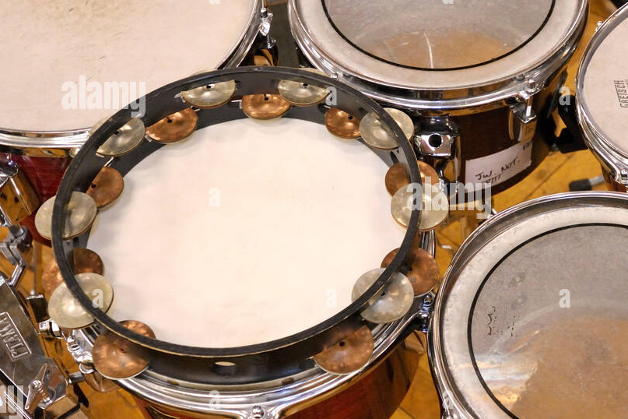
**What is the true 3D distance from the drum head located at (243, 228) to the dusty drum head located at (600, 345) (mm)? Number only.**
279

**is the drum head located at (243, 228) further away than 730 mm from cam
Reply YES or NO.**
YES

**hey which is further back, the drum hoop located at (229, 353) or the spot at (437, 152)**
spot at (437, 152)

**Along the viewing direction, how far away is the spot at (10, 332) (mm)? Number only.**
1085

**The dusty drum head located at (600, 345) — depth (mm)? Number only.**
1039

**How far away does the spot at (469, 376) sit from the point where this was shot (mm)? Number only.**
1005

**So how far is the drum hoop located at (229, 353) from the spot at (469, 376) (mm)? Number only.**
173

